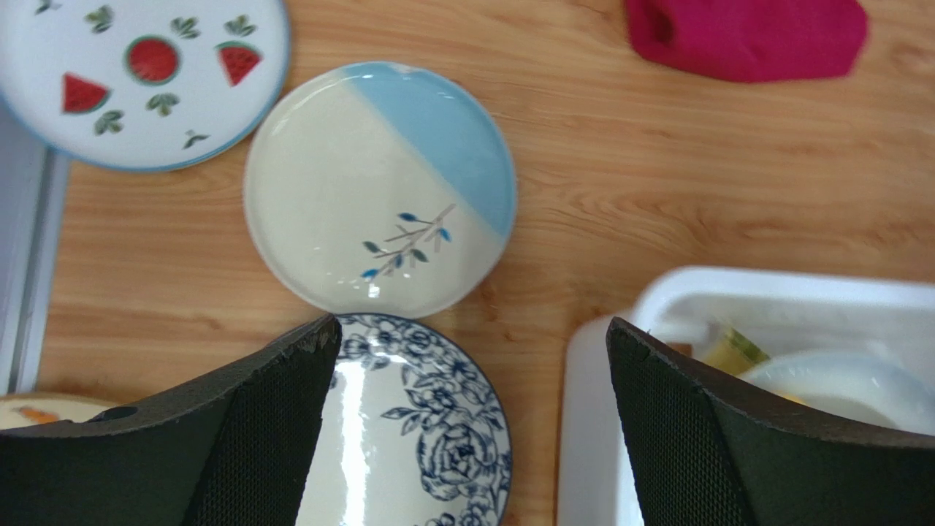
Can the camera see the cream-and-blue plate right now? yes
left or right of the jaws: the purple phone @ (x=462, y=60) I don't see any purple phone in this image.
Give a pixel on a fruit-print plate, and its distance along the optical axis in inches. (x=144, y=77), 14.2 in
